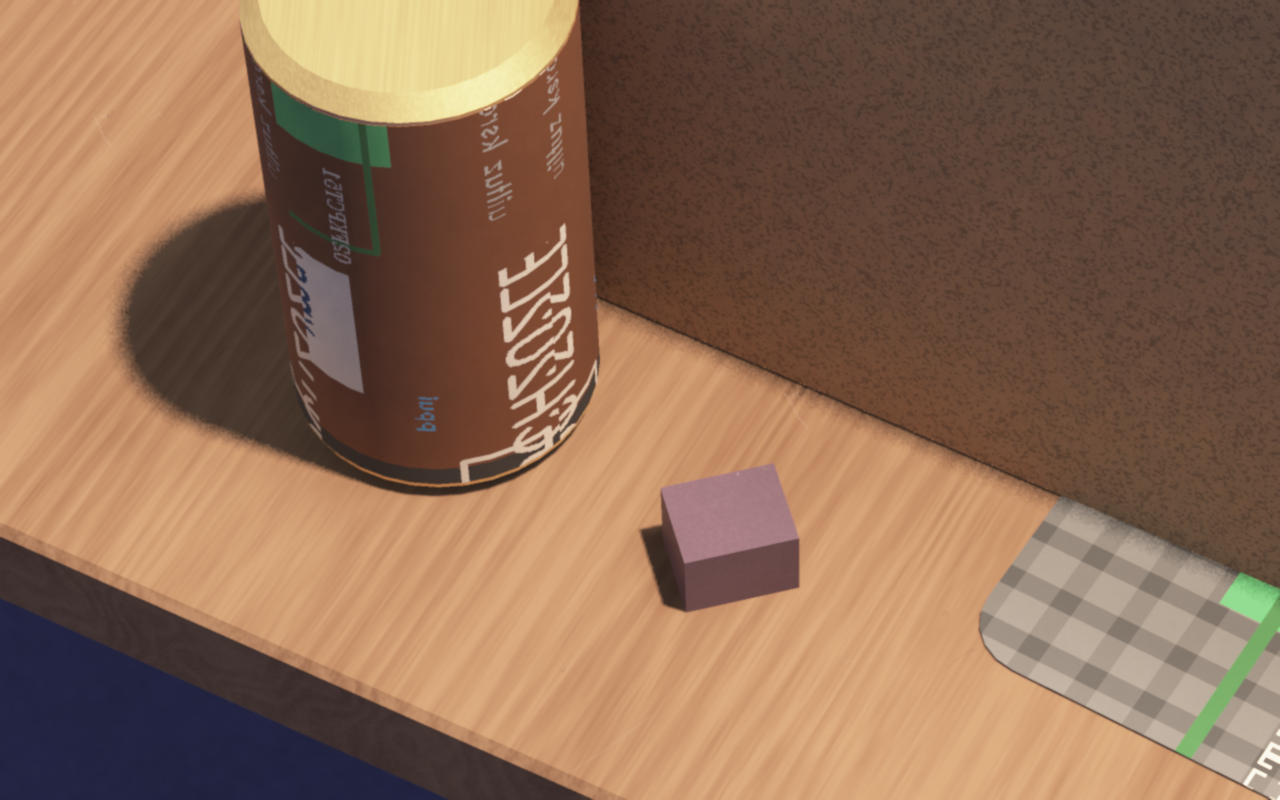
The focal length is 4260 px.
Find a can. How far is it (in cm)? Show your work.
Position in the image: (429, 226)
Edge pixels: (273, 247), (591, 228)
Span in pixels = √((591 - 273)² + (247 - 228)²) = 319 px
Real span ≈ 6.5 cm
Depth = focal length × real span / span in pixels = 4260 × 6.5 / 319 = 86.8 cm
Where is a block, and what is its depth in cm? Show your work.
Position in the image: (730, 537)
Edge pixels: (667, 551), (793, 523)
Span in pixels = √((793 - 667)² + (551 - 523)²) = 129 px
Real span ≈ 2.7 cm
Depth = focal length × real span / span in pixels = 4260 × 2.7 / 129 = 89.2 cm
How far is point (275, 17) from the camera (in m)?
0.820
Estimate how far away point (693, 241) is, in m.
0.899
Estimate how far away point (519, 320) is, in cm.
86.3
